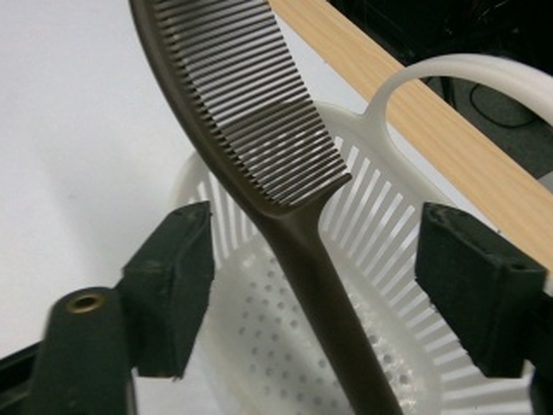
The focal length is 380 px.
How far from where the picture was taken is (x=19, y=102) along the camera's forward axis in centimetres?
25.6

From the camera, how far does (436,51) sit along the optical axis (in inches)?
52.83

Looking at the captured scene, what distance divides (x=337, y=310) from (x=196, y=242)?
0.050 metres

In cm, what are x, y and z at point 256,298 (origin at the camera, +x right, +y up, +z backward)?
(-1.0, -4.7, -19.4)

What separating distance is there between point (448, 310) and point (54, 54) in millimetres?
323

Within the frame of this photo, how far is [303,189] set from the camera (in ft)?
0.378

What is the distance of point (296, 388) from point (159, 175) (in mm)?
147

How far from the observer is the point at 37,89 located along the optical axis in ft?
0.872

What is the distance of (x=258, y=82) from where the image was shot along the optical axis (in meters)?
0.108

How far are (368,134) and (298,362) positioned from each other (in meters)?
0.110

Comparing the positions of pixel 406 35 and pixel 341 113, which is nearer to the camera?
pixel 341 113

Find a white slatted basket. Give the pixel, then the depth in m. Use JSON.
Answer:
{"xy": [377, 182], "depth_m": 0.158}

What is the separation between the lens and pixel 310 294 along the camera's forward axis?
0.109m

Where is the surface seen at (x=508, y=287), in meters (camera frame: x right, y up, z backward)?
(0.043, -0.015, -0.069)

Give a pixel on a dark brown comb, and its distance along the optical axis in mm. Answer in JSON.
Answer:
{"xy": [247, 95], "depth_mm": 105}

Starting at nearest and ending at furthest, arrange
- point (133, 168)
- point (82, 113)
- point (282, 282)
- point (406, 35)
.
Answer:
1. point (282, 282)
2. point (133, 168)
3. point (82, 113)
4. point (406, 35)

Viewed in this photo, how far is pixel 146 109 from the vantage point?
26.9 centimetres

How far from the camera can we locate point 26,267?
0.194 metres

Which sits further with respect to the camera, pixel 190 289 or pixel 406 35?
pixel 406 35
